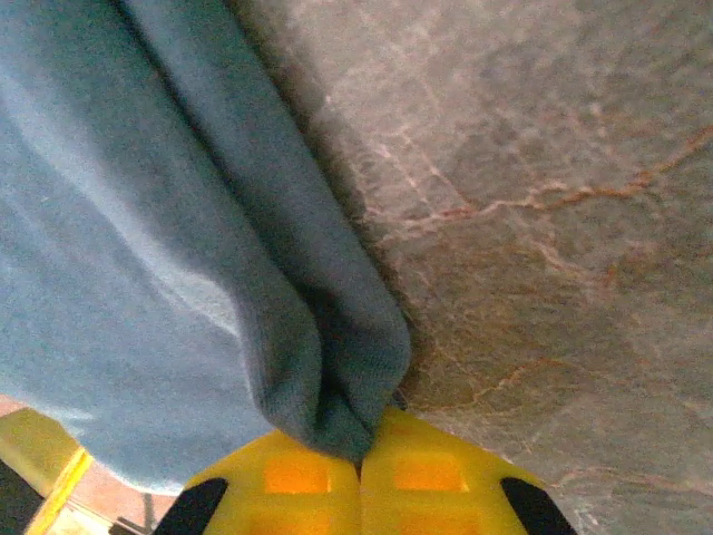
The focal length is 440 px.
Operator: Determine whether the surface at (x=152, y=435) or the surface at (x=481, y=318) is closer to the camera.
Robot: the surface at (x=481, y=318)
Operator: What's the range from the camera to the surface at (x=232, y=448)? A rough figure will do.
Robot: around 123 millimeters
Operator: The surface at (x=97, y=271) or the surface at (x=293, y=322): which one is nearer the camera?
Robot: the surface at (x=293, y=322)
